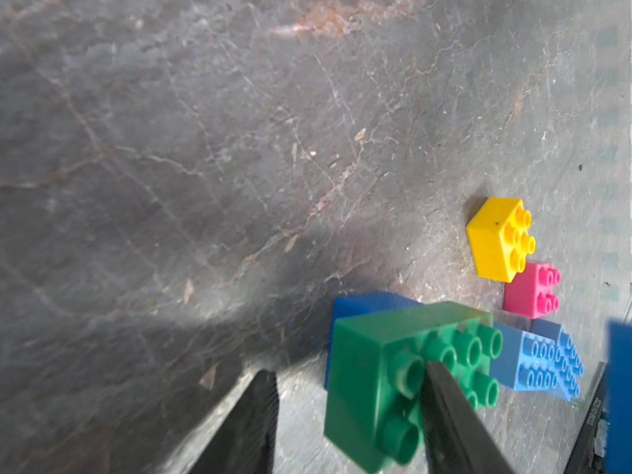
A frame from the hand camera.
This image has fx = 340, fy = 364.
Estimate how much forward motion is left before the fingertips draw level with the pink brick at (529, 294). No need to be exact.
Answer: 0.10 m
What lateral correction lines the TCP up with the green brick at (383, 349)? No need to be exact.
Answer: 0.01 m to the right
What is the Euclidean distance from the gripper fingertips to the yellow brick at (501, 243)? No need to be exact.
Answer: 0.12 m
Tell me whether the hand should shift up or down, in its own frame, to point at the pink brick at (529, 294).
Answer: down
